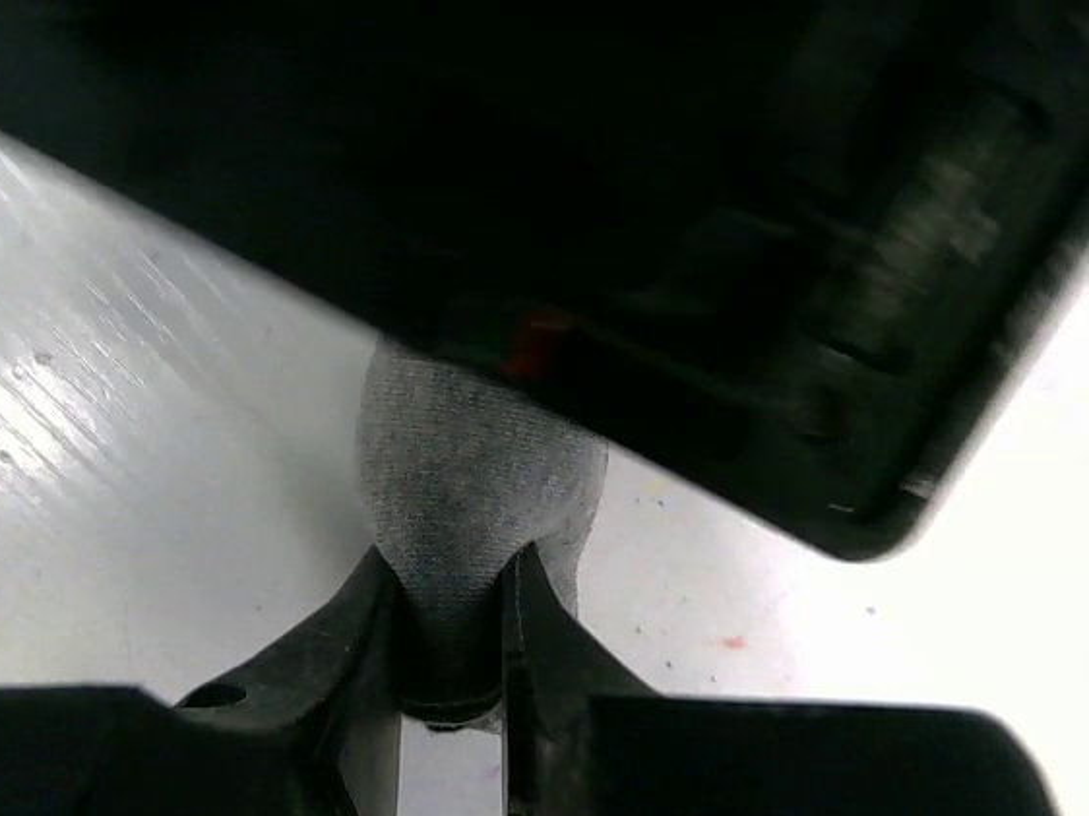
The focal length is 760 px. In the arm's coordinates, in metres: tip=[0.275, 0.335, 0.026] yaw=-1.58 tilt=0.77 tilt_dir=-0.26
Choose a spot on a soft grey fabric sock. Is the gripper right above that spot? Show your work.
Soft grey fabric sock: at (471, 475)
Where the gripper would land: (457, 555)
Offset right in the image ≈ -0.002 m
Offset up in the image ≈ 0.020 m
Image right, in the arm's axes = (cos(yaw), sin(yaw)) = (cos(-1.58), sin(-1.58)) = (-0.009, -1.000)
Image up, in the arm's axes = (-sin(yaw), cos(yaw)) = (1.000, -0.009)
Move = offset right · image right + offset up · image up = -0.002 · (-0.009, -1.000) + 0.020 · (1.000, -0.009) = (0.020, 0.002) m
Target = tip + move = (0.275, 0.335) + (0.020, 0.002) = (0.295, 0.337) m
Distance to move = √(0.020² + 0.002²) = 0.02010 m
Lined up (within 0.02 m)? 0.02010 ≥ 0.02, so no
